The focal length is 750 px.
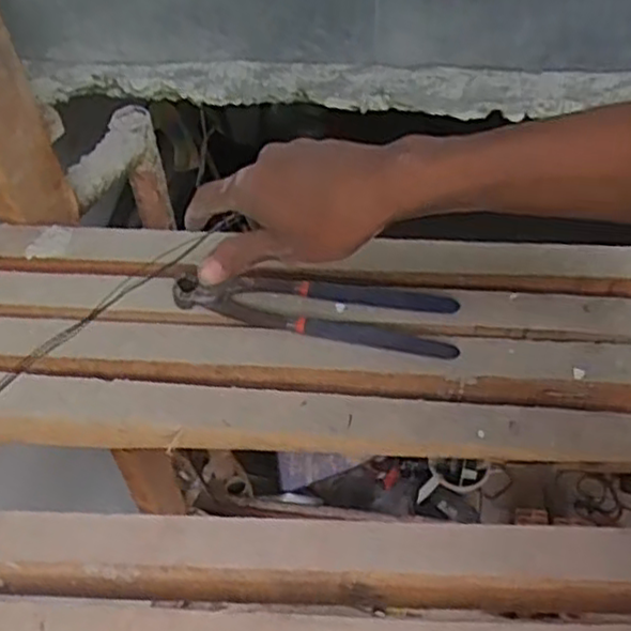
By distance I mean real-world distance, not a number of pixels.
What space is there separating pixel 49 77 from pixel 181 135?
1694 mm

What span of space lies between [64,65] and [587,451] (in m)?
0.672

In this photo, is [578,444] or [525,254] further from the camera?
[525,254]

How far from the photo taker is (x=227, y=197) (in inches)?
16.81

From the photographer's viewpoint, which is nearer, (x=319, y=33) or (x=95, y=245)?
(x=95, y=245)

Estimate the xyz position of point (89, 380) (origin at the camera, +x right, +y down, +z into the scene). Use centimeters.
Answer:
(-17.1, 4.9, 57.1)

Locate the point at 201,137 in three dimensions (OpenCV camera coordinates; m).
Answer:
(-0.420, -0.657, 2.770)

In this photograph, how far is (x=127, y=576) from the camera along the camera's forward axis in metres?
0.476

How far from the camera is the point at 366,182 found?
14.92 inches

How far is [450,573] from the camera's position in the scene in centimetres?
45.9

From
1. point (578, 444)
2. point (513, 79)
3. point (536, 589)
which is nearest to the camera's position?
point (536, 589)

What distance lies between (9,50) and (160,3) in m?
0.227

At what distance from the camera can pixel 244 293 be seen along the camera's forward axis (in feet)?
1.992

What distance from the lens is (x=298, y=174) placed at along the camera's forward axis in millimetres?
404

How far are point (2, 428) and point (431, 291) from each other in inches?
13.84

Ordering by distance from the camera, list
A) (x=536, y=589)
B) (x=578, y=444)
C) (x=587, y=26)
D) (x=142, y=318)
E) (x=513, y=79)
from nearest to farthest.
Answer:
(x=536, y=589)
(x=578, y=444)
(x=142, y=318)
(x=587, y=26)
(x=513, y=79)

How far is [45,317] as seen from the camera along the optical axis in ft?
2.018

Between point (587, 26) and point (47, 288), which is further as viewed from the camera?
point (587, 26)

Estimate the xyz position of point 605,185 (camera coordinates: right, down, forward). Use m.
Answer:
(0.143, -0.064, 0.368)

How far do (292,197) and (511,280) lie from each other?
0.282 metres

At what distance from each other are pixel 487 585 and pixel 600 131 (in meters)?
0.278

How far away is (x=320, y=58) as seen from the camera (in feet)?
2.622

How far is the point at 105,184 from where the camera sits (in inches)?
32.30
